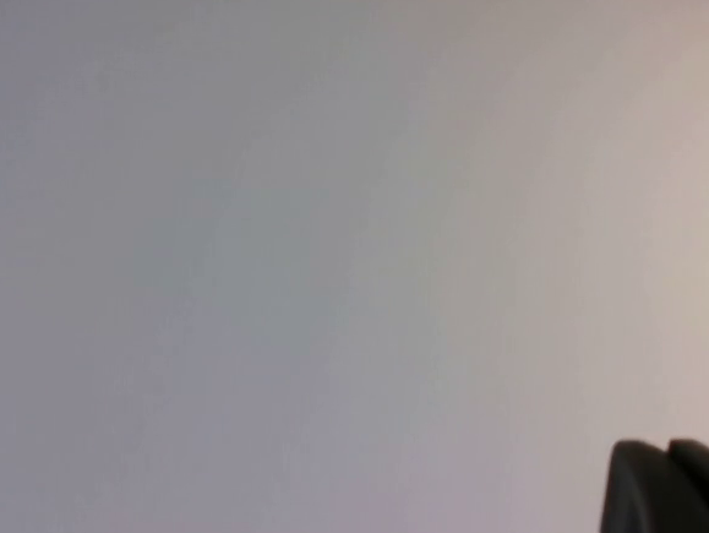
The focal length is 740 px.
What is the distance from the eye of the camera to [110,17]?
56.0 cm

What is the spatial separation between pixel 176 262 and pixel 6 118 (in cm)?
16.0

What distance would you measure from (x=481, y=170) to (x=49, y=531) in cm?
41.4

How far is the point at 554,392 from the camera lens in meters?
0.563

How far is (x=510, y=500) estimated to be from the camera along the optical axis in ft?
1.824

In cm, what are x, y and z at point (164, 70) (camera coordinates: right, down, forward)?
(-14.0, -14.5, 56.0)

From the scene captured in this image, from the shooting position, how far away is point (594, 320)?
0.569m

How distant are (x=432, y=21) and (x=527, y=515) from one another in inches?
15.02

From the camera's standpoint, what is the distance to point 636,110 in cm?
58.1

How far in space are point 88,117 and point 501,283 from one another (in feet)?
1.084

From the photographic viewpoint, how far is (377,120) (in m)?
0.569

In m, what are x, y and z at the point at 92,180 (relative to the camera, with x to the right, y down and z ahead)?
(-0.191, -0.062, 0.552)

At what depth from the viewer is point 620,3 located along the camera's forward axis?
1.911 feet

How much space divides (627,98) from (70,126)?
0.420m

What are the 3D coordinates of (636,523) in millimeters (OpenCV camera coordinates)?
(38, 35, 99)

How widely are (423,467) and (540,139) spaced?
267 mm

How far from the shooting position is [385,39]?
572 mm

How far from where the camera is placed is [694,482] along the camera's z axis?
0.321 ft
